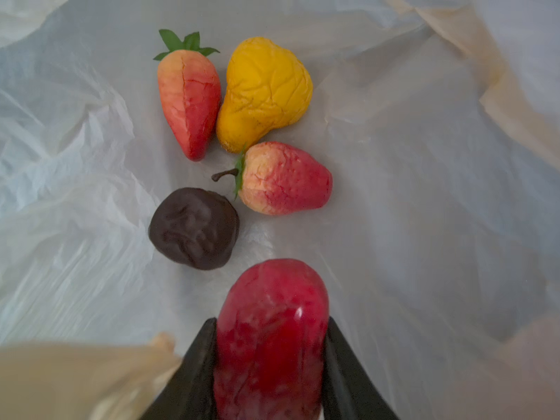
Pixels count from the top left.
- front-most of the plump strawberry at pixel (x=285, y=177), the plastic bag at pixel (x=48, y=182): the plump strawberry
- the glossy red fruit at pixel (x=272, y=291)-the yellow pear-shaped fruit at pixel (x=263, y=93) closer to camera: the glossy red fruit
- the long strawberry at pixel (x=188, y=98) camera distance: 16.5 cm
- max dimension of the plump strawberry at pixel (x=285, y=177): 7.1 cm
